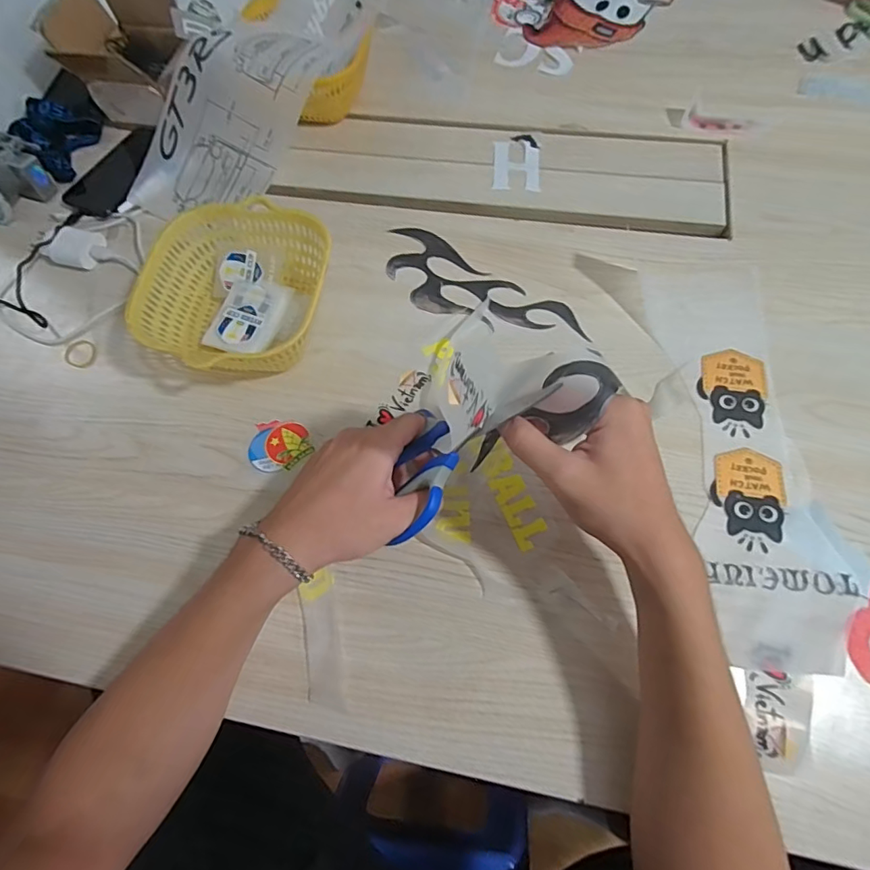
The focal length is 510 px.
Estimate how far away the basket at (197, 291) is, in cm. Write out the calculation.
Endpoints: (132, 285), (323, 285)
Real size: about 17.7 cm
Size in the image = 323 - 132 = 191 px
Depth = focal length * real size / size in the image = 510 * 17.7 / 191 = 47.3 cm
